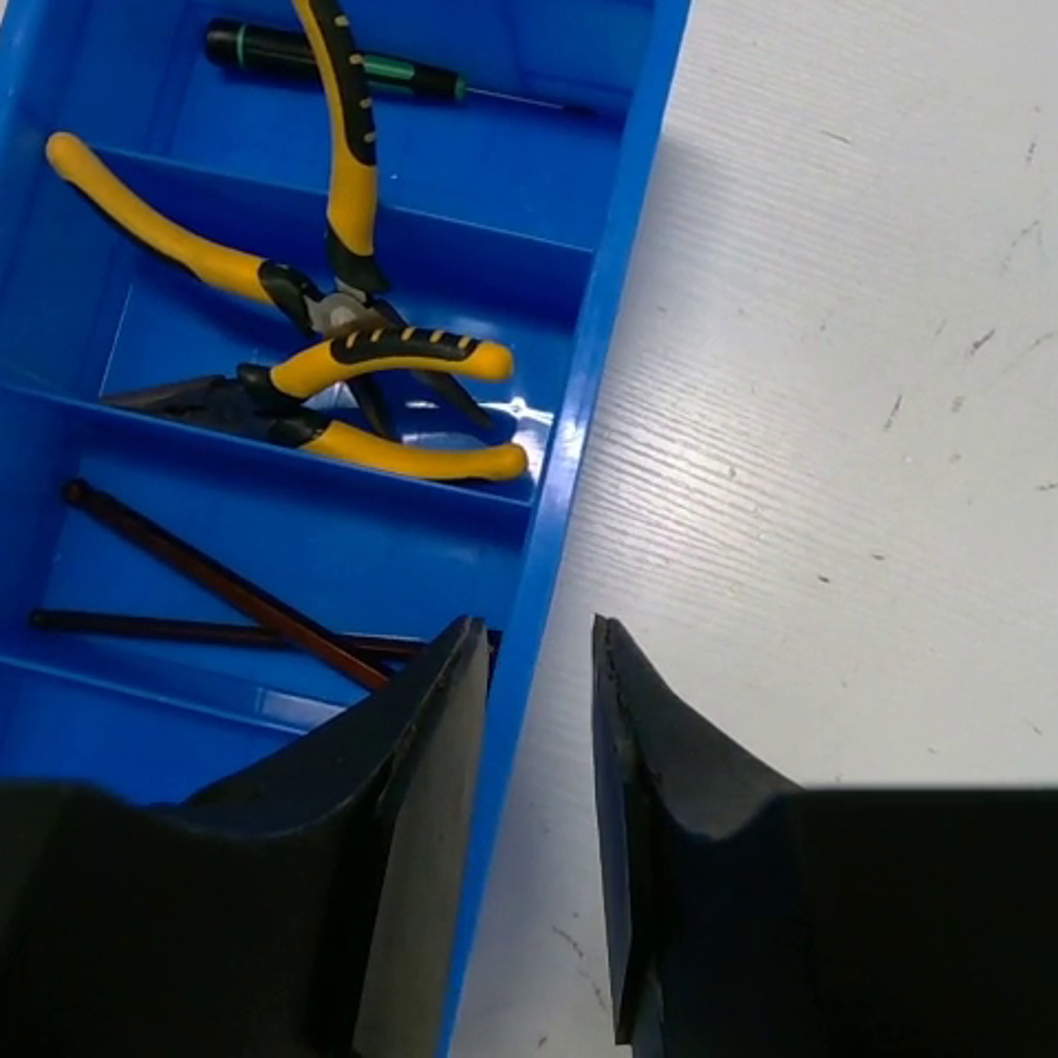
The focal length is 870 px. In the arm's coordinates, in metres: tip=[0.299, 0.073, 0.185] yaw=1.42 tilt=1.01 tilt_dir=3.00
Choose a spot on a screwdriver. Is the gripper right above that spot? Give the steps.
Screwdriver: at (243, 45)
Going straight down, the gripper lands at: (563, 642)
Gap right in the image ≈ -0.121 m
Gap up in the image ≈ 0.220 m
Image right, in the arm's axes = (cos(yaw), sin(yaw)) = (cos(1.42), sin(1.42)) = (0.150, 0.989)
Image up, in the arm's axes = (-sin(yaw), cos(yaw)) = (-0.989, 0.150)
Move = gap right × image right + gap up × image up = -0.121 × (0.150, 0.989) + 0.220 × (-0.989, 0.150) = (-0.236, -0.087) m
New position = tip + move = (0.299, 0.073) + (-0.236, -0.087) = (0.063, -0.014) m
Distance to move = √((-0.236)² + (-0.087)²) = 0.252 m
Lined up (within 0.02 m)? 0.252 ≥ 0.02, so no
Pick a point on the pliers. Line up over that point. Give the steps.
Pliers: at (364, 331)
Going straight down, the gripper lands at: (563, 642)
Gap right in the image ≈ -0.063 m
Gap up in the image ≈ 0.098 m
Image right, in the arm's axes = (cos(yaw), sin(yaw)) = (cos(1.42), sin(1.42)) = (0.150, 0.989)
Image up, in the arm's axes = (-sin(yaw), cos(yaw)) = (-0.989, 0.150)
Move = gap right × image right + gap up × image up = -0.063 × (0.150, 0.989) + 0.098 × (-0.989, 0.150) = (-0.106, -0.048) m
New position = tip + move = (0.299, 0.073) + (-0.106, -0.048) = (0.193, 0.025) m
Distance to move = √((-0.106)² + (-0.048)²) = 0.116 m
Lined up before moving (within 0.02 m)? 0.116 ≥ 0.02, so no
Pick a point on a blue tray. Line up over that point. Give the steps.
Blue tray: at (512, 203)
Going straight down, the gripper lands at: (563, 642)
Gap right in the image ≈ -0.021 m
Gap up in the image ≈ 0.168 m
Image right, in the arm's axes = (cos(yaw), sin(yaw)) = (cos(1.42), sin(1.42)) = (0.150, 0.989)
Image up, in the arm's axes = (-sin(yaw), cos(yaw)) = (-0.989, 0.150)
Move = gap right × image right + gap up × image up = -0.021 × (0.150, 0.989) + 0.168 × (-0.989, 0.150) = (-0.169, 0.004) m
New position = tip + move = (0.299, 0.073) + (-0.169, 0.004) = (0.130, 0.077) m
Distance to move = √((-0.169)² + 0.004²) = 0.169 m
Lined up before moving (within 0.02 m)? 0.169 ≥ 0.02, so no
